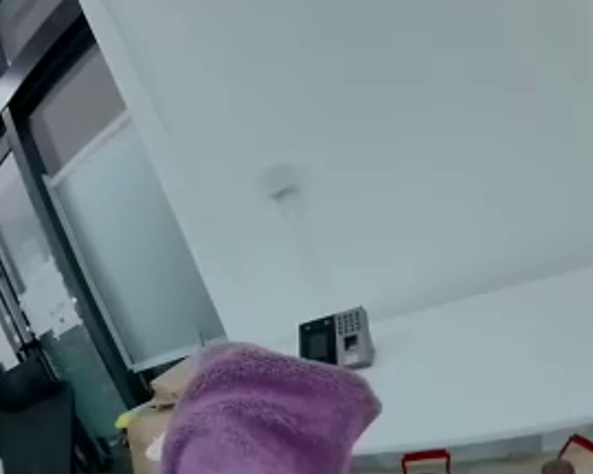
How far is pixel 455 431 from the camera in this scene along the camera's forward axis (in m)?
0.345

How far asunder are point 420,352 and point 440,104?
2.327 feet

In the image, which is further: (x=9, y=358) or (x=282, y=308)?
(x=9, y=358)

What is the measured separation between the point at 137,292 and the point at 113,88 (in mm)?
1111

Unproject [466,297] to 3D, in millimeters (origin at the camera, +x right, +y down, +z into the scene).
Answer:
(463, 138, 884)

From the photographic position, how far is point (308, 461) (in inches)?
3.53

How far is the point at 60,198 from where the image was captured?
1.759 metres

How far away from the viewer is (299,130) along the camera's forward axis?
107.7cm

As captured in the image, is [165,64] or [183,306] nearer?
[165,64]

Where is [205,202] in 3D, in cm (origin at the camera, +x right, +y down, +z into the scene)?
(-30.7, -12.6, 115.8)

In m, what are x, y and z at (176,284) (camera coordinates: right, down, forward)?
(-0.585, 0.212, 1.573)

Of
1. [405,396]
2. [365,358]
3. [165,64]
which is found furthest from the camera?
[165,64]

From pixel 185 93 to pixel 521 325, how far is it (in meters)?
1.176

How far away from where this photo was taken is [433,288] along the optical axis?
0.984 meters

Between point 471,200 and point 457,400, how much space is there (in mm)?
688

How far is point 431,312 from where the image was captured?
2.831 feet

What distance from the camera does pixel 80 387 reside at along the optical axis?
1.768 meters

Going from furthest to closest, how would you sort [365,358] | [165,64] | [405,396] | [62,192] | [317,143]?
[62,192]
[165,64]
[317,143]
[365,358]
[405,396]

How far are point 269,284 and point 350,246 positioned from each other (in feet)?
0.947

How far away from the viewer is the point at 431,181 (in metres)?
0.988

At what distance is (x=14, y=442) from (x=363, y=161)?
1589 mm

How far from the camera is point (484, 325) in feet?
2.105

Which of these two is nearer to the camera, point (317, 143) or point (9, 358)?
point (317, 143)
